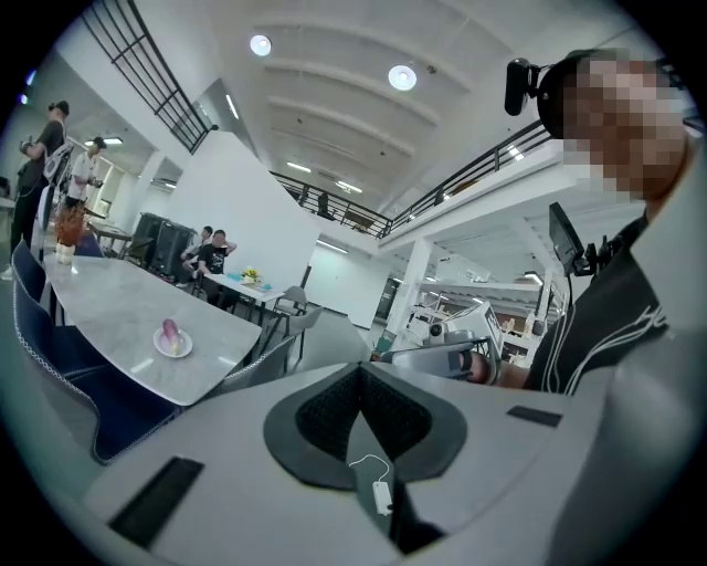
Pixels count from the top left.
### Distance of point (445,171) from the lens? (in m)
approximately 4.219 m

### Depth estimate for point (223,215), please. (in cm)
approximately 300.8 cm

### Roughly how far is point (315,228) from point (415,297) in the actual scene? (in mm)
approximately 2566 mm

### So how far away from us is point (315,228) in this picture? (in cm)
approximately 357.0 cm

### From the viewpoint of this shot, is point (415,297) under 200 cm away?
no

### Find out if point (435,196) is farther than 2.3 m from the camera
yes

